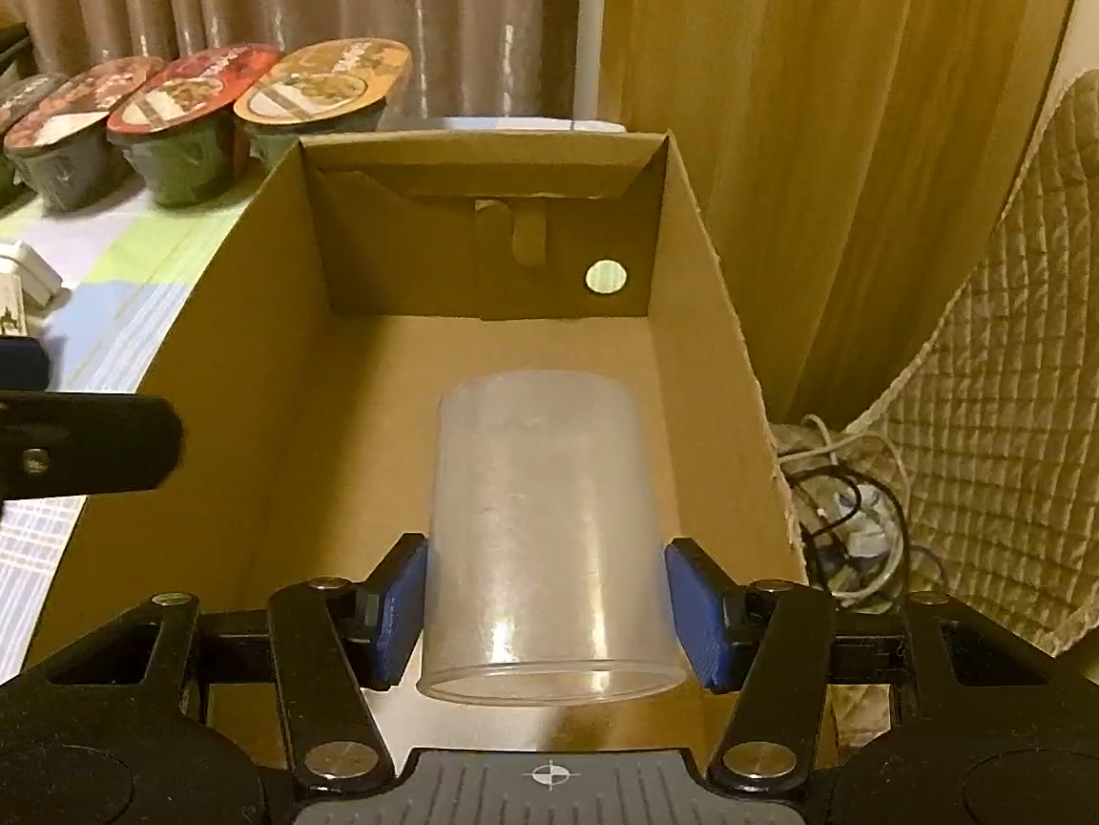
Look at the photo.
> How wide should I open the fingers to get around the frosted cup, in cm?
Roughly 4.4 cm
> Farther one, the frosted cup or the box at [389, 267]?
The box
